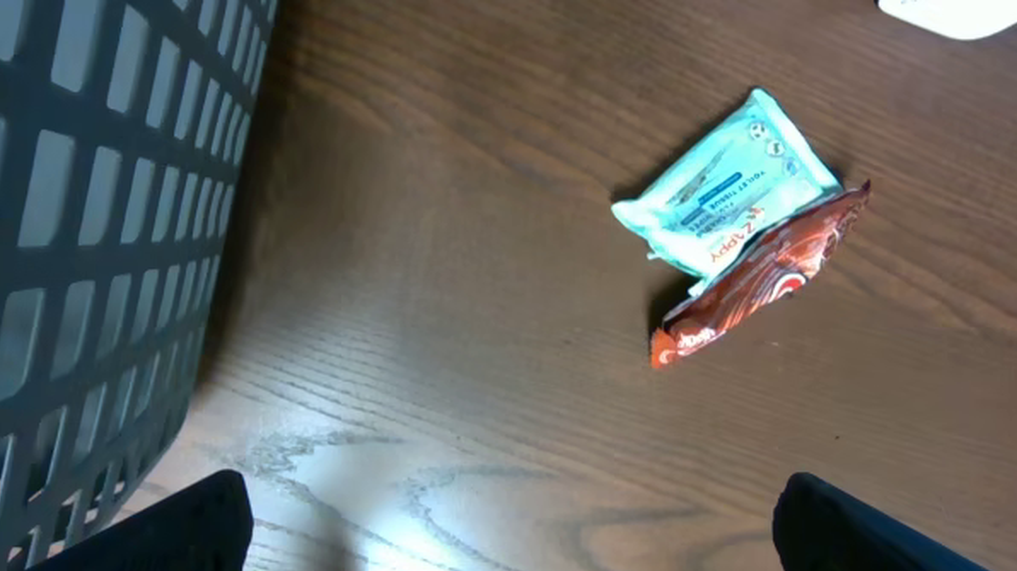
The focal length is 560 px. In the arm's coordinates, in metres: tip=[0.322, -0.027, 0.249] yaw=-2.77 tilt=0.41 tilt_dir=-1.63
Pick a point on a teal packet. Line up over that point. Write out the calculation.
Teal packet: pixel (749, 176)
Where the gripper would land: (434, 326)
Offset right in the picture: about 0.190 m
Offset up in the picture: about 0.094 m
Picture right, in the arm's axes = (cos(yaw), sin(yaw)) = (cos(-2.77), sin(-2.77)) = (-0.932, -0.363)
Picture up, in the arm's axes = (-sin(yaw), cos(yaw)) = (0.363, -0.932)
Move = offset right * picture right + offset up * picture up = 0.190 * (-0.932, -0.363) + 0.094 * (0.363, -0.932) = (-0.143, -0.157) m
Goal = tip + move = (0.322, -0.027) + (-0.143, -0.157) = (0.179, -0.184) m
Distance to move = sqrt((-0.143)^2 + (-0.157)^2) = 0.212 m
Lined up before the move (within 0.02 m)? 0.212 >= 0.02, so no
